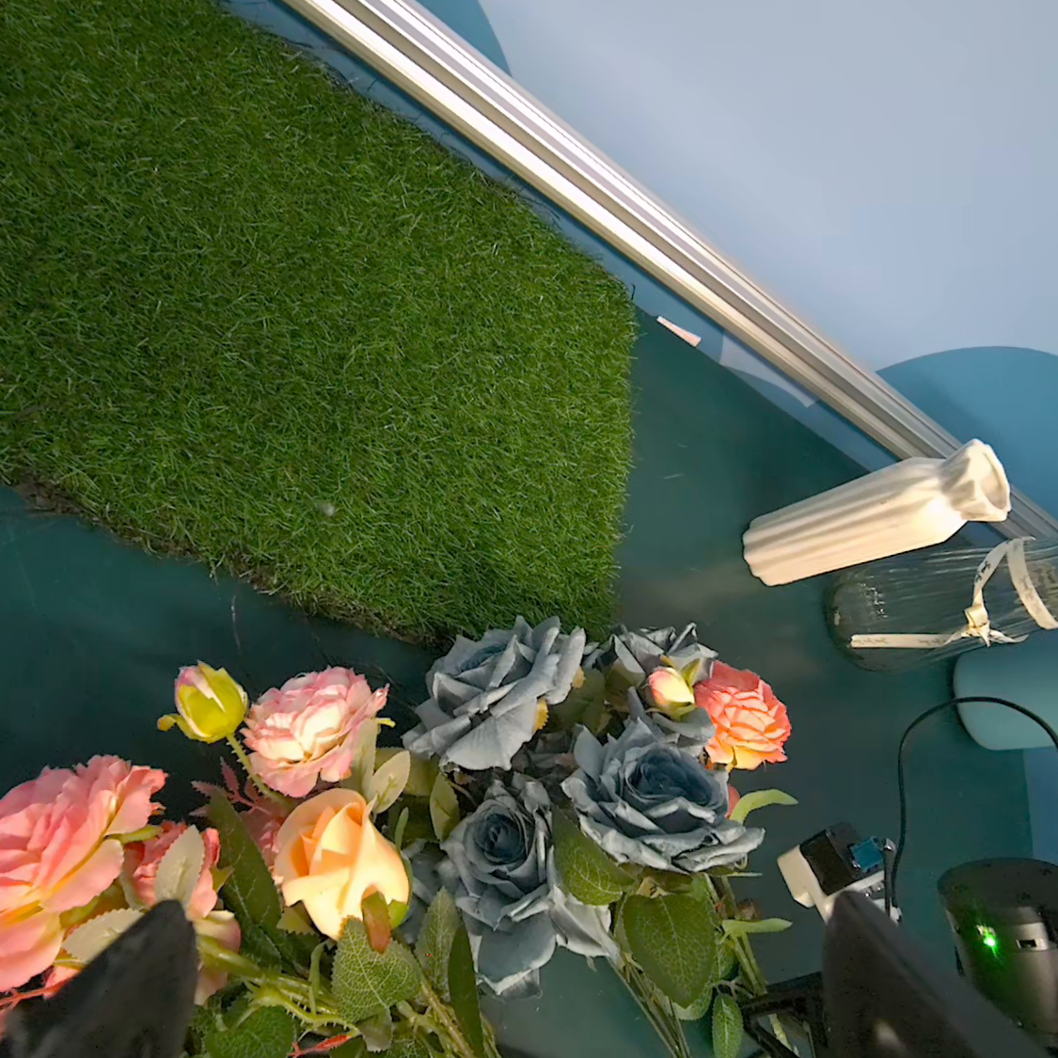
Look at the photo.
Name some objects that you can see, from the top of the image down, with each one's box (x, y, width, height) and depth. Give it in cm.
1. white ribbed vase: [743, 440, 267, 145]; 42.3 cm
2. blue artificial rose: [403, 618, 181, 153]; 29.2 cm
3. pink artificial flower: [694, 661, 96, 108]; 38.9 cm
4. pink artificial flower: [647, 667, 46, 45]; 36.4 cm
5. pink artificial flower: [245, 668, 142, 130]; 26.7 cm
6. blue artificial rose: [561, 714, 203, 159]; 27.5 cm
7. blue artificial rose: [430, 774, 187, 221]; 29.1 cm
8. orange artificial rose: [272, 789, 138, 150]; 24.5 cm

